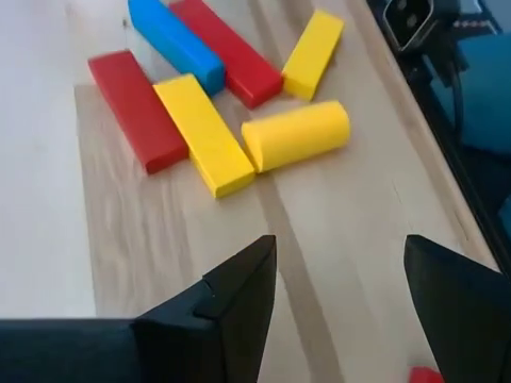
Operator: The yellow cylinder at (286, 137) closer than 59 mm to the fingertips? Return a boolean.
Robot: false
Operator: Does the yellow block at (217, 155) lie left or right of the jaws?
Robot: left
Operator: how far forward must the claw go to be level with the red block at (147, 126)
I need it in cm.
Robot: 9.3 cm
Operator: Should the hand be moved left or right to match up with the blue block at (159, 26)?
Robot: left
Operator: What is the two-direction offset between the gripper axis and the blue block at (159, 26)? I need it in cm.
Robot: 10.1 cm left, 8.1 cm up
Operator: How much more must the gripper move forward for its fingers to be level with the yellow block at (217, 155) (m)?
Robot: 0.090 m
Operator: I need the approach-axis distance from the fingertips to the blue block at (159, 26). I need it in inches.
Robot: 5.3 in
